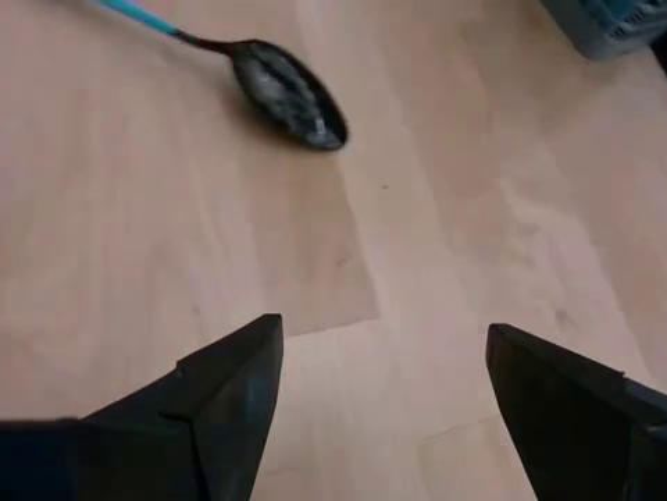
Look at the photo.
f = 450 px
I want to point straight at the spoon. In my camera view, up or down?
up
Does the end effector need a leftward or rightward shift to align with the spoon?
left
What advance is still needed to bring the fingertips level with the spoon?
0.122 metres
